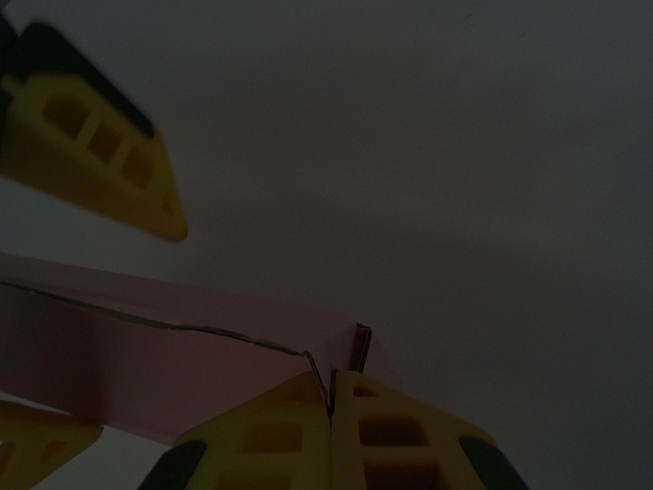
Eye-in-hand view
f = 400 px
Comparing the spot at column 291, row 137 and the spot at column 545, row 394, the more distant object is the spot at column 291, row 137.
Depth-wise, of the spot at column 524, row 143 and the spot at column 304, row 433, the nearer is the spot at column 304, row 433.
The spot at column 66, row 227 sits 28.9 cm from the camera.
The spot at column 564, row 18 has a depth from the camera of 25.1 cm.
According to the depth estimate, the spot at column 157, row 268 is 25.4 cm from the camera.
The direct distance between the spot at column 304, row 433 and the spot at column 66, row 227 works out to 29.3 cm.
